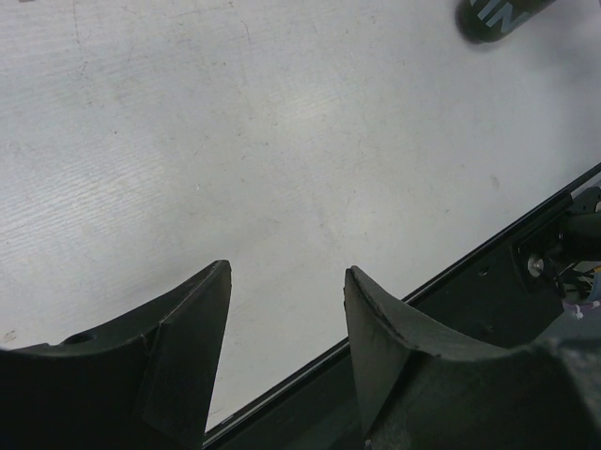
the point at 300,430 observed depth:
329 millimeters
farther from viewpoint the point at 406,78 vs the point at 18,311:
the point at 406,78
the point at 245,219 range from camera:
313 millimeters
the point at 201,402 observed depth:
111 millimeters
